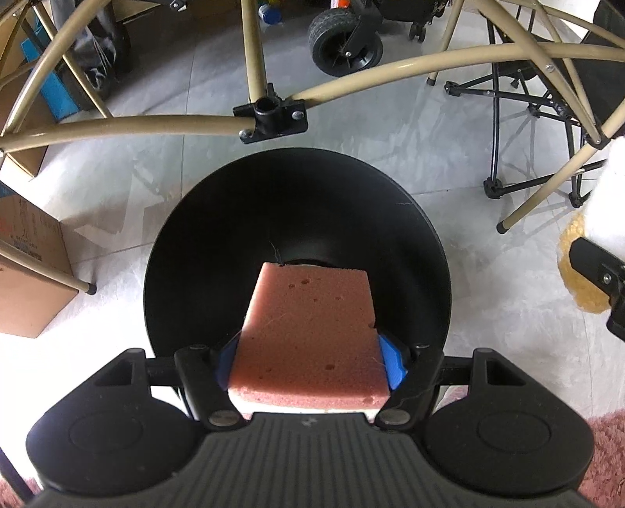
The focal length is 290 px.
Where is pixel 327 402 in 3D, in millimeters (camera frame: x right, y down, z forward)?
(6, 53, 100)

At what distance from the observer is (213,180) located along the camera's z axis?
0.215 meters

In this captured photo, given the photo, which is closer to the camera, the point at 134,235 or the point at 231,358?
the point at 231,358

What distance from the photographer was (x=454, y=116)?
23.09 inches

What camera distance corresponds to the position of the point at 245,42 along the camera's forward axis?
183 mm

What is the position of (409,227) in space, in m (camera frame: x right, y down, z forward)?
(0.077, -0.026, 0.220)

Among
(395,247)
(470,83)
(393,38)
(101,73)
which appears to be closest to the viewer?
(395,247)

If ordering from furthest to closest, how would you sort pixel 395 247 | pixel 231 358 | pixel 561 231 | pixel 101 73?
pixel 561 231, pixel 101 73, pixel 395 247, pixel 231 358

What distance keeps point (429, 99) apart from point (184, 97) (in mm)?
614

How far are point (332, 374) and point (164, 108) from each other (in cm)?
75.4

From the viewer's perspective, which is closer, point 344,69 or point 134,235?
point 134,235

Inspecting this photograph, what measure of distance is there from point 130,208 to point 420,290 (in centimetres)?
56.4

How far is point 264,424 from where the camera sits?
57 millimetres

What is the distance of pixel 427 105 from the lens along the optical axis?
59.4cm

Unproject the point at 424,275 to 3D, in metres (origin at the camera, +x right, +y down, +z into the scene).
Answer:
(0.088, 0.011, 0.216)

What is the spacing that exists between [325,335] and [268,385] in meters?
0.037

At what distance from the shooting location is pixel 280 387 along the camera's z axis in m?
0.103

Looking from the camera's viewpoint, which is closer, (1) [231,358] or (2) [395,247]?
(1) [231,358]

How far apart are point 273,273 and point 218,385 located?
10.1 cm

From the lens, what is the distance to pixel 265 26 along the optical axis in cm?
70.5

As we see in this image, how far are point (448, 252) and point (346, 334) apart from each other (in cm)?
42.9

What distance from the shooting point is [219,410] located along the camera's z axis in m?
0.062

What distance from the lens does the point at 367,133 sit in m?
0.562
